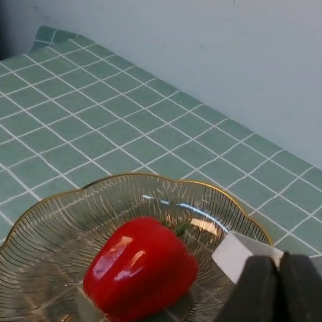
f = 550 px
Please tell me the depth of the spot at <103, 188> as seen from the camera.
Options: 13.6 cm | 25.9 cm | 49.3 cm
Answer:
49.3 cm
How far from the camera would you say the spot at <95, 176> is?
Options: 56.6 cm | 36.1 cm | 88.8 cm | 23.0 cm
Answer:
56.6 cm
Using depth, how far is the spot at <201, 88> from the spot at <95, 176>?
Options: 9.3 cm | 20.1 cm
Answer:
20.1 cm
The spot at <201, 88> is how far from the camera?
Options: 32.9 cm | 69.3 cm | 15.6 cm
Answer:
69.3 cm
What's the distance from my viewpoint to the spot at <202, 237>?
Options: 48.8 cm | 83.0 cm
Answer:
48.8 cm
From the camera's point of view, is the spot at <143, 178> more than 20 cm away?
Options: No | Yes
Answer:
Yes
